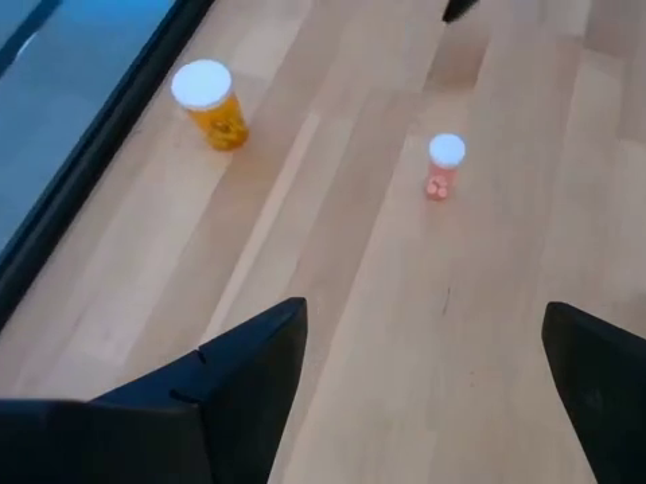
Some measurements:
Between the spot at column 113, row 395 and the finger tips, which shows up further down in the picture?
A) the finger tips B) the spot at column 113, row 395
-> B) the spot at column 113, row 395
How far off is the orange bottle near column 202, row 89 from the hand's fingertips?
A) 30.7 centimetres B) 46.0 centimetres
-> A) 30.7 centimetres
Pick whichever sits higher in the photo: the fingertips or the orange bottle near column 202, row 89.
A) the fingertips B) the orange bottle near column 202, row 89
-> B) the orange bottle near column 202, row 89
